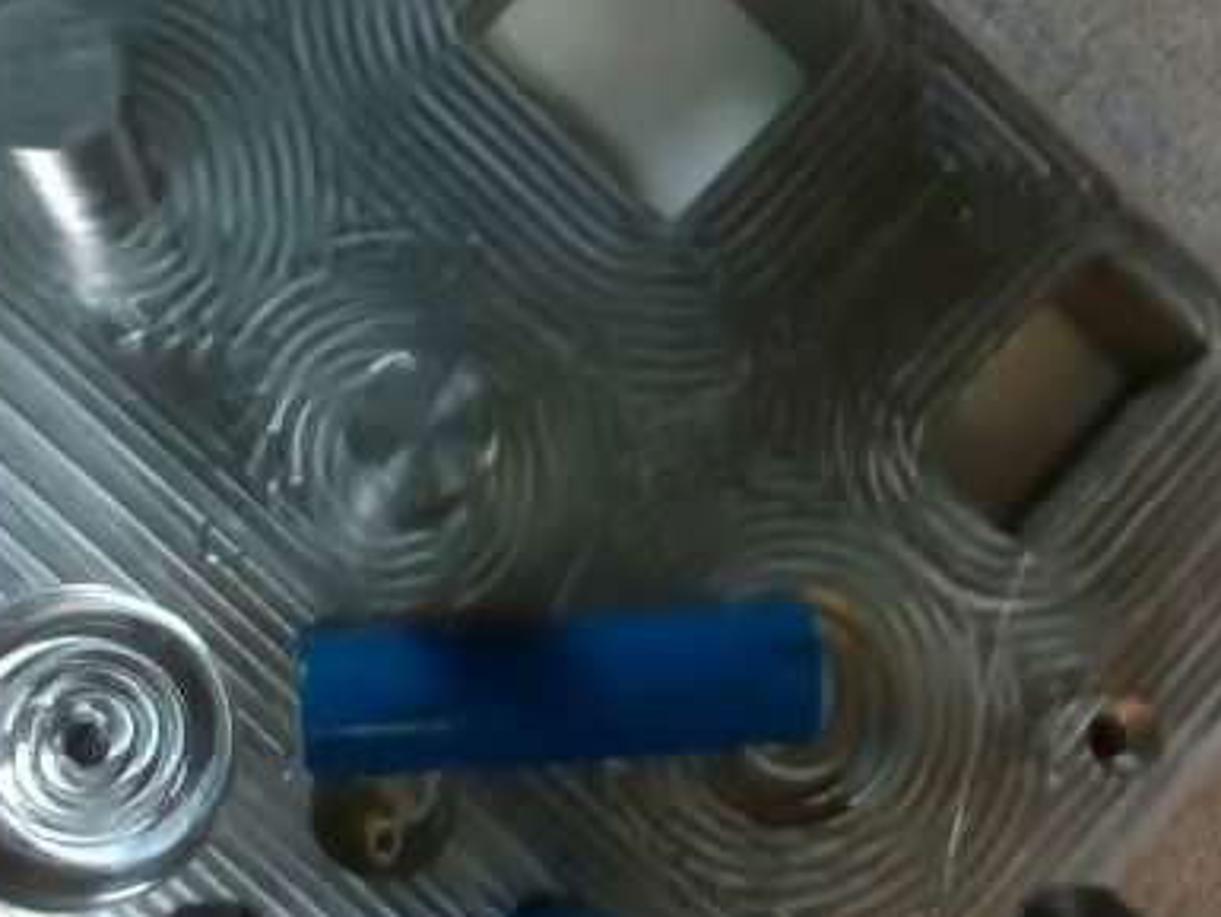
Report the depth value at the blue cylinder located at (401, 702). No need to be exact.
23cm
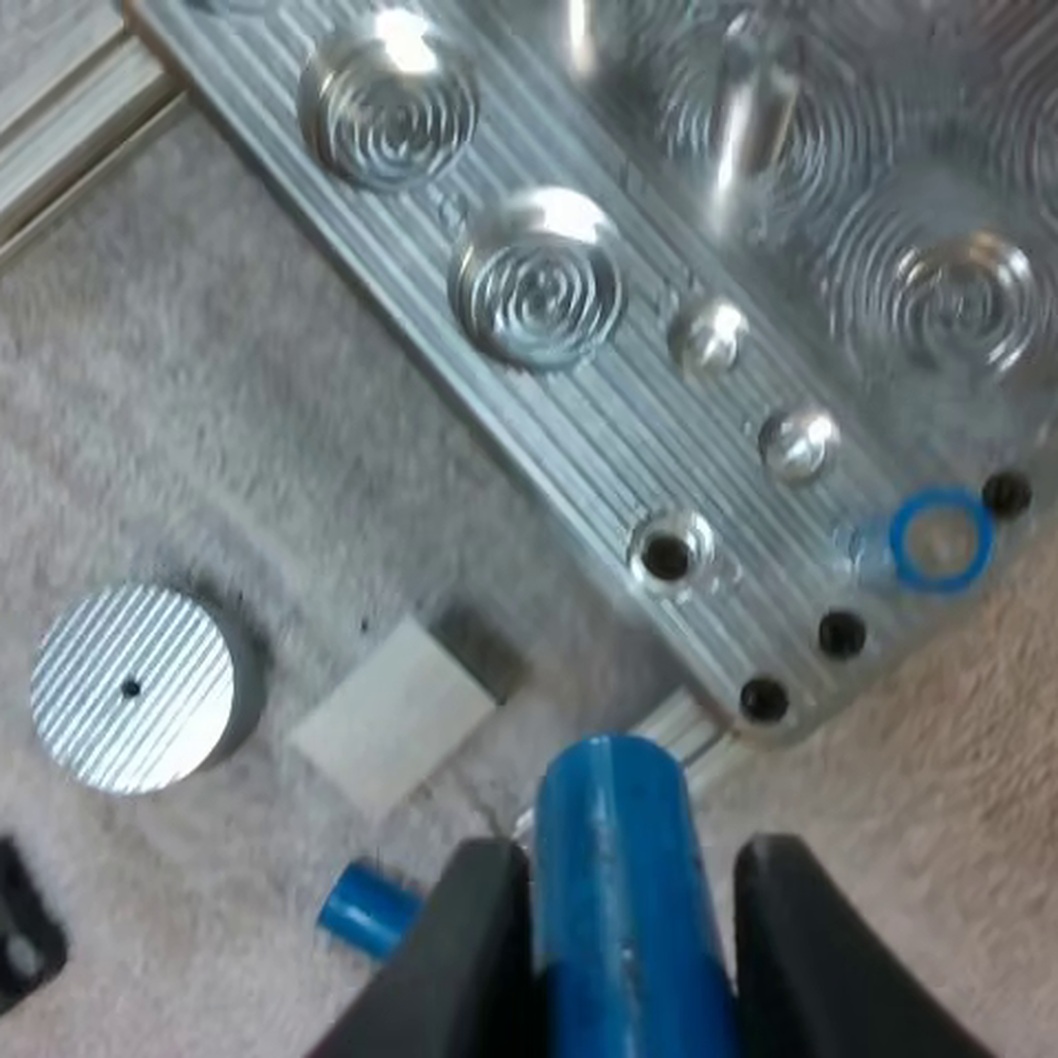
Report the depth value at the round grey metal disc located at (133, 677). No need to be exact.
33cm
